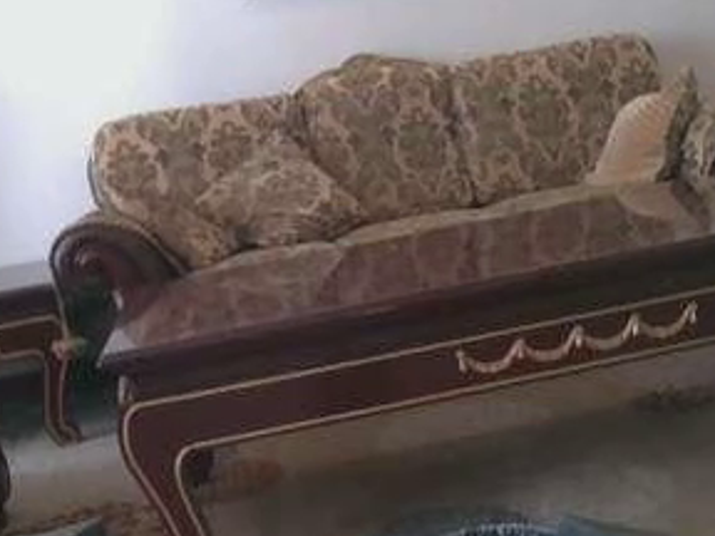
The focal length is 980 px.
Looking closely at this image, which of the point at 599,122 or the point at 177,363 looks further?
the point at 599,122

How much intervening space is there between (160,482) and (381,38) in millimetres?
2443

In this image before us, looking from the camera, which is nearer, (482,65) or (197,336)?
(197,336)

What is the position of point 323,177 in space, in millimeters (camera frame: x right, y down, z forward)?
(-118, -302, 3326)

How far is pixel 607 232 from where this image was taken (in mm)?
2005

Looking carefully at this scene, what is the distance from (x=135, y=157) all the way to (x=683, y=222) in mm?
1966

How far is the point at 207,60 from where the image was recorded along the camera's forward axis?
3.647 m

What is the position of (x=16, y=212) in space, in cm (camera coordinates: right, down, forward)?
(-127.8, -20.8, 359.0)

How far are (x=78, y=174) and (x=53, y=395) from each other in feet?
3.400

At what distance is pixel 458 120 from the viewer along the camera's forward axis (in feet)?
11.603

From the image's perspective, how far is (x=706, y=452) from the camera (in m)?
2.115

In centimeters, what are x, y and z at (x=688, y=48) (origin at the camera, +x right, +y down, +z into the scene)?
(128.2, -85.1, 395.5)

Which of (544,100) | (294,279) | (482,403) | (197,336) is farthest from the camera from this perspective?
(544,100)

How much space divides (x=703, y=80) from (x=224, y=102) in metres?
1.868

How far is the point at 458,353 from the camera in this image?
1761 millimetres

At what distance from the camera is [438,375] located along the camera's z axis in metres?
1.762

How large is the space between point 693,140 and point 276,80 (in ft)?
4.898

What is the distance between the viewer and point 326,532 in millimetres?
2015

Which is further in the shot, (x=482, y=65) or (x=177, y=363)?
(x=482, y=65)

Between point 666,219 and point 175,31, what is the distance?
2162mm

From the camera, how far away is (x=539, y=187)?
3.517m

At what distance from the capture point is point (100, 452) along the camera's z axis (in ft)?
8.987

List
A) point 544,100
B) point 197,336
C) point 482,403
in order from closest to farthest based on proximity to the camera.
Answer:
1. point 197,336
2. point 482,403
3. point 544,100
